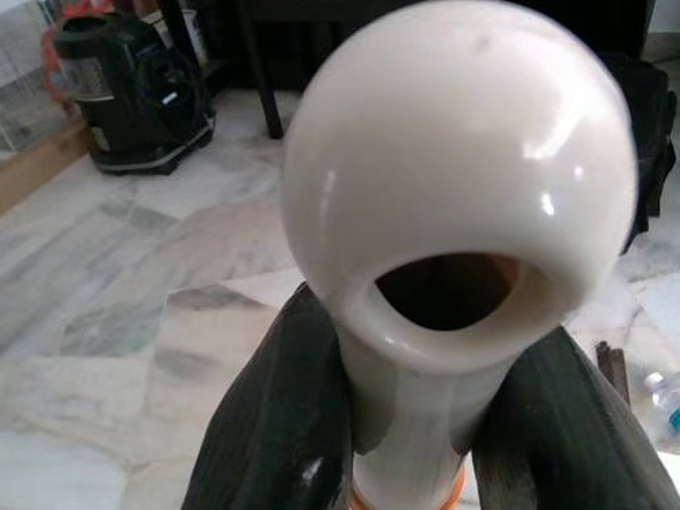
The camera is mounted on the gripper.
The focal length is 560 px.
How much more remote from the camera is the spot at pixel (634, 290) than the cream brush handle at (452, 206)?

95.3 centimetres

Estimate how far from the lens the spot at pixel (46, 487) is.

89.1 centimetres

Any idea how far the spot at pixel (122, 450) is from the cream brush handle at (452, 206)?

99.0 centimetres

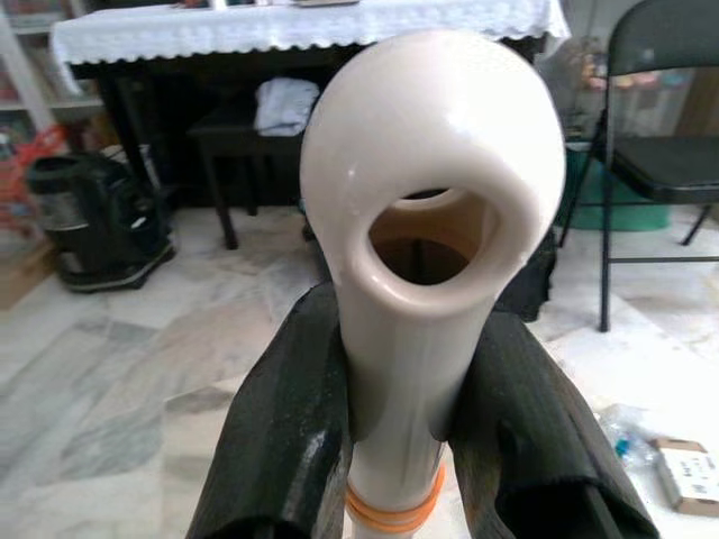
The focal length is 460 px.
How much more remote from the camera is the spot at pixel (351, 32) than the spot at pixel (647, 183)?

21.6 centimetres

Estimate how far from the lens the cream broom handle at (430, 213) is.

6.4 centimetres

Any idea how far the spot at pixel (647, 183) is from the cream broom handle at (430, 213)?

111.6 centimetres

